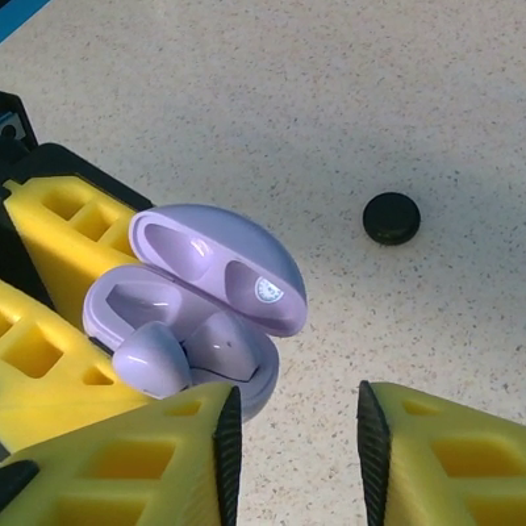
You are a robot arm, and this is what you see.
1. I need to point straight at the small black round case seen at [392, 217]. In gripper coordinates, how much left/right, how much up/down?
The in-plane displacement from the gripper axis to the small black round case seen at [392, 217] amounts to 3.3 in right and 4.9 in down.
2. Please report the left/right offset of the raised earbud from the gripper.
1.2 in left to line up with the raised earbud.
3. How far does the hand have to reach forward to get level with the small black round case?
12.8 in ahead.
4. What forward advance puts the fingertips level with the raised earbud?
It's 0.4 in.
